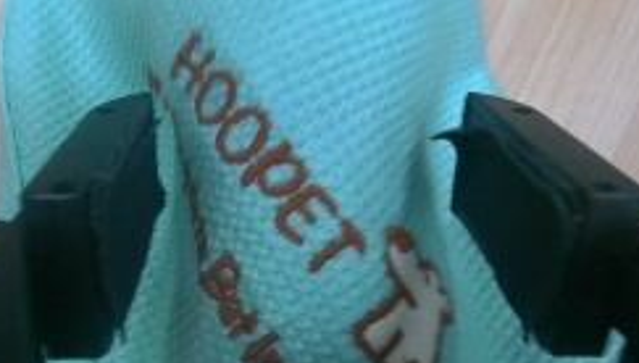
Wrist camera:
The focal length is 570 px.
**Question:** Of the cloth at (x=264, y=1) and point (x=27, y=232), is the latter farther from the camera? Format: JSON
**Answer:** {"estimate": false}

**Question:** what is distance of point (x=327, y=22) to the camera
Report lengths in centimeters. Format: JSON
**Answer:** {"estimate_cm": 9.4}

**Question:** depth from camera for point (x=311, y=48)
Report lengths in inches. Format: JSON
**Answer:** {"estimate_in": 3.7}

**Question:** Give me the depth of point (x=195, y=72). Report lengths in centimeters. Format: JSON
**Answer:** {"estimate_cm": 9.4}

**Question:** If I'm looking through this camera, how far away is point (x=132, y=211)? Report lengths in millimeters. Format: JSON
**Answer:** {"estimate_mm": 82}

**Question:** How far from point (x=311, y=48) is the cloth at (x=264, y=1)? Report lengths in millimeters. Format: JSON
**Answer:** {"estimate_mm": 12}

